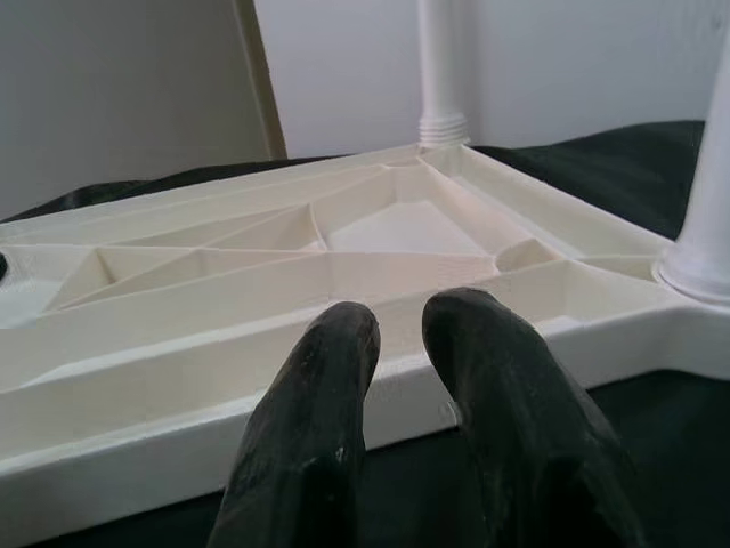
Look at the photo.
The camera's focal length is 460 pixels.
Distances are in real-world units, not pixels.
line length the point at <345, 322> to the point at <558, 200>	228 mm
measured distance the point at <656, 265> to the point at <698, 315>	30 mm
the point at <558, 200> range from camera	271 mm
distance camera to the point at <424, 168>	378 mm
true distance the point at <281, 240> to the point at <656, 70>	419 mm
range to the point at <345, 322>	82 mm
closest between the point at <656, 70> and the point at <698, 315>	the point at <698, 315>
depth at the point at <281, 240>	304 mm
